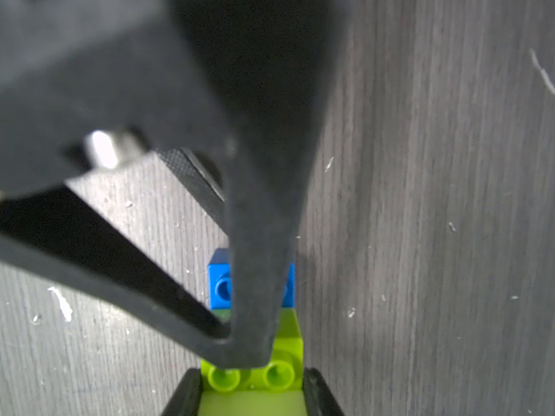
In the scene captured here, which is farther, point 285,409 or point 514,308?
point 514,308

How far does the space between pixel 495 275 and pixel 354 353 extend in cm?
6.6

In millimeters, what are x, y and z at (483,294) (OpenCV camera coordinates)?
(87, 34, 127)

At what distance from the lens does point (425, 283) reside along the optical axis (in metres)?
0.12

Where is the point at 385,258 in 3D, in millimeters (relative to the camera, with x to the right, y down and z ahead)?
(45, 20, 123)

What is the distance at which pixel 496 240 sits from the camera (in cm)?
12.4

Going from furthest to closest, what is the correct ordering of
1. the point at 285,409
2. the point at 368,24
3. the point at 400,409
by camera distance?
the point at 400,409
the point at 368,24
the point at 285,409

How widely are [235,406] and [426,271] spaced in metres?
0.09

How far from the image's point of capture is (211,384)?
0.08 m

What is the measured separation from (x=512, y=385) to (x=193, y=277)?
150mm

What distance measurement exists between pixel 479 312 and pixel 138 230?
149 mm

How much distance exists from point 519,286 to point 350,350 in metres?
0.07

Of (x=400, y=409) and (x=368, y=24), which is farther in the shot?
(x=400, y=409)

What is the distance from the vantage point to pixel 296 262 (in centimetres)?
12.1

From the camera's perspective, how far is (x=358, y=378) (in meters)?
0.13

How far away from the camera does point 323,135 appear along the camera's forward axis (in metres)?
0.12

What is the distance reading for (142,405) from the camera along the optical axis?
12.8cm

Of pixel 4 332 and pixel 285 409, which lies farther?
pixel 4 332

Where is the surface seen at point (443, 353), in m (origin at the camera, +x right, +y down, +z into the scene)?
(0.073, 0.060, 0.130)

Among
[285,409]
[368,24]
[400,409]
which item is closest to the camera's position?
[285,409]

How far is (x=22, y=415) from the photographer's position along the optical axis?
0.418 feet

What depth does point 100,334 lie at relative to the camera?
0.403 feet

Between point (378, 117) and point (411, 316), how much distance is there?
0.08 meters
